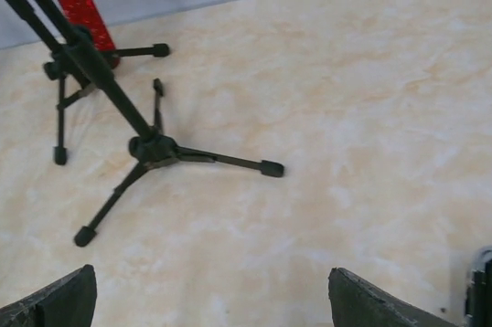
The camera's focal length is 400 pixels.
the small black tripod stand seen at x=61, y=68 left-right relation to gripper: left
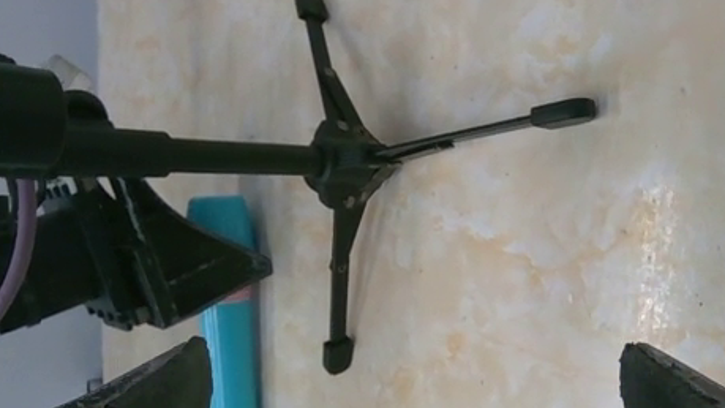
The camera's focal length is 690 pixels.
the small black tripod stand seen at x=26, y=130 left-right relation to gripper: left
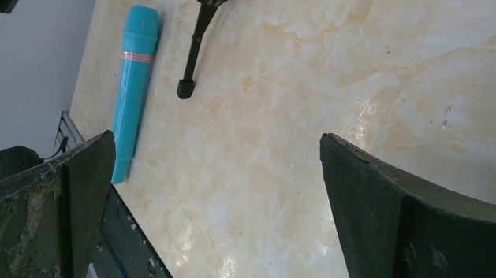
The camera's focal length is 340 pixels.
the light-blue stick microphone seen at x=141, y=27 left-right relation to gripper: left
